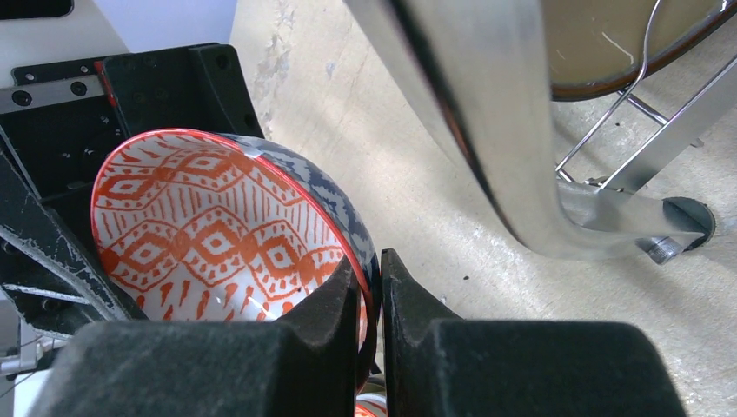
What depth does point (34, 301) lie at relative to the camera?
16.0 centimetres

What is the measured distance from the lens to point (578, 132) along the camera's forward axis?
19.4 cm

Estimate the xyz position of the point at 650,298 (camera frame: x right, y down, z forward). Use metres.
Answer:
(0.124, 0.038, 0.168)

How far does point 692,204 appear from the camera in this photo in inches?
6.11

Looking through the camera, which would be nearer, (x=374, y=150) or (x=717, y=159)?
(x=717, y=159)

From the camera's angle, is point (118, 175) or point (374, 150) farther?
point (374, 150)

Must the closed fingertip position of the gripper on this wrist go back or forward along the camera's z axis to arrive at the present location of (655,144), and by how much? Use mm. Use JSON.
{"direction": "back", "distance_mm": 34}

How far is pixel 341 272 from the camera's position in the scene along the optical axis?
11.2 cm

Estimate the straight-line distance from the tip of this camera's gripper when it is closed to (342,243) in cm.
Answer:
3.9

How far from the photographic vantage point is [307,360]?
0.123ft

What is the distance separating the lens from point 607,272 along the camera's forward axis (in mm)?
182

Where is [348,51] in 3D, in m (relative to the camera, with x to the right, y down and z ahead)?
(-0.026, -0.154, 0.355)

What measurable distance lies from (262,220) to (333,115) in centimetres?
23.1

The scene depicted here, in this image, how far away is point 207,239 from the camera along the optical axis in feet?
0.555

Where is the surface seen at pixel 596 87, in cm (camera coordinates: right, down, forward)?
(10.8, -6.3, 18.4)

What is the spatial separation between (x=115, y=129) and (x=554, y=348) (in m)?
0.208

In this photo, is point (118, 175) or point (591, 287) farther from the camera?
point (591, 287)

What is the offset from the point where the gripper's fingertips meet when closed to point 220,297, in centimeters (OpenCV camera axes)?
(-6.9, 2.3, 2.3)

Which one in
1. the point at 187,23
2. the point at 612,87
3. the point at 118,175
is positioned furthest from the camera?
the point at 187,23

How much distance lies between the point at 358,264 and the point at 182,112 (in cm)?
14.2

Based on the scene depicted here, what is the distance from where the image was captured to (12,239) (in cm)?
12.9

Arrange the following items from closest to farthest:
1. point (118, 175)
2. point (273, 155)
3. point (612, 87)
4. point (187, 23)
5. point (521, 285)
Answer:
point (273, 155), point (118, 175), point (612, 87), point (521, 285), point (187, 23)

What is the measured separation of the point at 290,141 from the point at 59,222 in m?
0.317

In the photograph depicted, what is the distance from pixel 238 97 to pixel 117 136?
0.198 feet

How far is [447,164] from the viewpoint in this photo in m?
0.261

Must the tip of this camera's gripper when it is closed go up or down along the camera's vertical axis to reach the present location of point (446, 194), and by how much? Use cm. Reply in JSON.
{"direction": "up", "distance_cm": 3.0}

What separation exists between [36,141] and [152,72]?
5.6 centimetres
